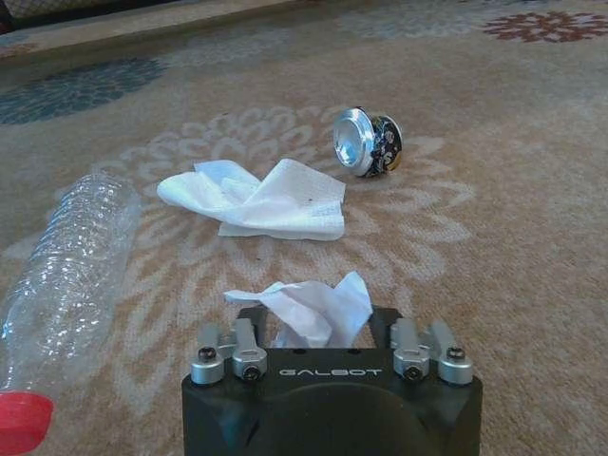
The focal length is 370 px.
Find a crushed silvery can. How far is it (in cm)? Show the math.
Position in the image: (368, 146)
Endpoints: (367, 113), (367, 176)
Apparent span = 176 - 113 = 63 px
Actual span ≈ 5.9 cm
Depth = focal length · actual span / apparent span = 370 · 5.9 / 63 = 34.7 cm
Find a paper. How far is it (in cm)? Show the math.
Position in the image: (294, 204)
Endpoints: (158, 194), (342, 200)
Apparent span = √((342 - 158)² + (200 - 194)²) = 184 px
Actual span ≈ 17.1 cm
Depth = focal length · actual span / apparent span = 370 · 17.1 / 184 = 34.4 cm
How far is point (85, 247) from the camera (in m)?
0.27
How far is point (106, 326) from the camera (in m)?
0.27
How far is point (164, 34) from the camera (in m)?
1.10
